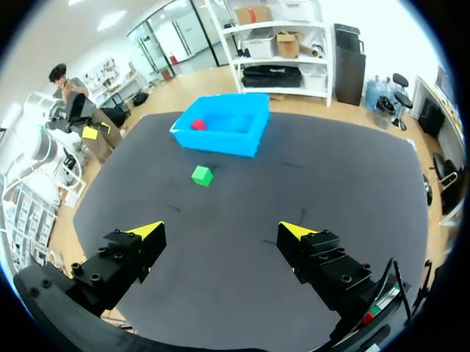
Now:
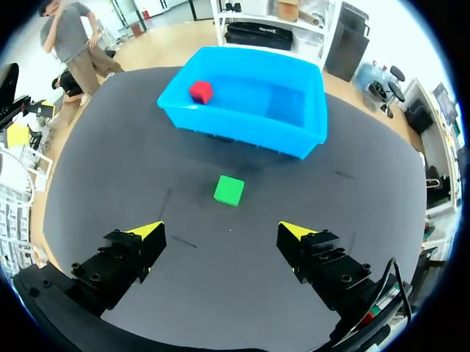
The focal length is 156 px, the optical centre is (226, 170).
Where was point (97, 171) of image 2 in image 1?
[131, 172]
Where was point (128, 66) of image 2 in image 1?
[159, 108]
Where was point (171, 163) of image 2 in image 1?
[177, 165]
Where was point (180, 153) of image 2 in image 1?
[183, 160]
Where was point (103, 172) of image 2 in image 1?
[135, 173]
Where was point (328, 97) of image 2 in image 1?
[289, 115]
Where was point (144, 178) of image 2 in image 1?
[161, 174]
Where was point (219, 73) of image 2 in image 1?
[212, 113]
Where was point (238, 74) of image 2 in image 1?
[224, 112]
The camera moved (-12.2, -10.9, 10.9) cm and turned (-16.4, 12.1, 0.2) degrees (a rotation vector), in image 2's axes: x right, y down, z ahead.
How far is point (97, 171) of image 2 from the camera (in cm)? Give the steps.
Same point in image 1: (131, 172)
Lens distortion: too large to triangulate
Depth ≈ 24.5 cm
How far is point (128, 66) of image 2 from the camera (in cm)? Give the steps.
Same point in image 1: (159, 108)
Lens distortion: too large to triangulate
Depth ≈ 157.8 cm
